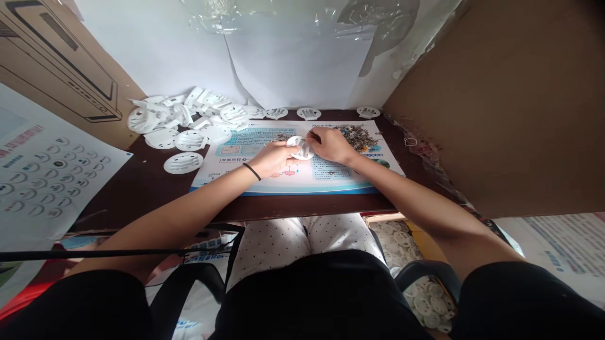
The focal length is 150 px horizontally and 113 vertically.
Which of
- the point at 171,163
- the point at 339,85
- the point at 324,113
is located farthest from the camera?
the point at 324,113

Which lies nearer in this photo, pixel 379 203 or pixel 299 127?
pixel 379 203

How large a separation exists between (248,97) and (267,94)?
6.1 centimetres

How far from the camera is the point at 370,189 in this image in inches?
11.18

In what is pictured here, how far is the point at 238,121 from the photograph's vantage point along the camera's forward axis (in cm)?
36.9

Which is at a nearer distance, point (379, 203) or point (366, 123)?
point (379, 203)

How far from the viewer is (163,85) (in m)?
0.582

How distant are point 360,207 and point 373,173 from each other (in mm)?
90

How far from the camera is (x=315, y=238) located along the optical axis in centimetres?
43.5

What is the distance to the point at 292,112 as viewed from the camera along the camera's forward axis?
17.63 inches

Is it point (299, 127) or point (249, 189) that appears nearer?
point (249, 189)

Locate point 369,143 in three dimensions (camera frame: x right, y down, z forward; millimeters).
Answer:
(169, -90, 377)

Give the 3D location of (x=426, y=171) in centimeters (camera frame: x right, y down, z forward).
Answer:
(27.4, 0.2, 33.3)

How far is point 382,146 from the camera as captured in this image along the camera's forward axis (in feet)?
1.213

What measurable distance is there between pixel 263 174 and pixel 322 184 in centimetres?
11.3

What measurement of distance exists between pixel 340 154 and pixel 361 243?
1.064 ft

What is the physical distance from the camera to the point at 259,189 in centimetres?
27.3

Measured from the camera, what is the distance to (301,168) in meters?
0.320

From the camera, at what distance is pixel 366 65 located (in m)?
0.353

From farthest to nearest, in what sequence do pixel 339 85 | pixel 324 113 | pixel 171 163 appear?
pixel 324 113 > pixel 339 85 > pixel 171 163

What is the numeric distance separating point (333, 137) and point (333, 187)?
0.122 meters

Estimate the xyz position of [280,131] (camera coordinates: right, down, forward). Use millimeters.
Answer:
(-56, -136, 392)

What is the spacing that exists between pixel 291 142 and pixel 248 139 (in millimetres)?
123
